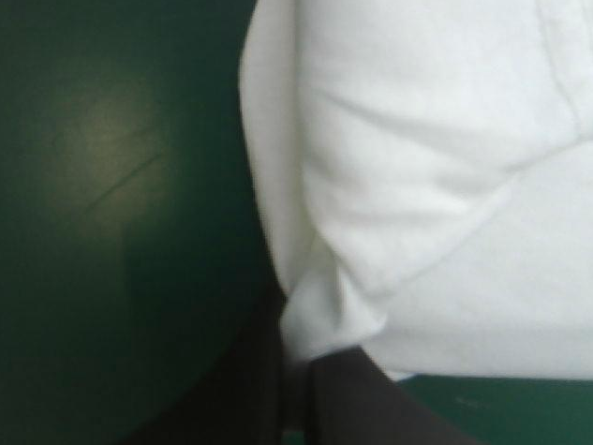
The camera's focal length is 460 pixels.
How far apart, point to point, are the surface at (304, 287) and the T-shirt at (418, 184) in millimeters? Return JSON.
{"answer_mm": 34}
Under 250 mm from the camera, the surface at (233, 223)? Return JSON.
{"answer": true}
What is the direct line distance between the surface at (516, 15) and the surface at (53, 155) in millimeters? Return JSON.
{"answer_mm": 107}
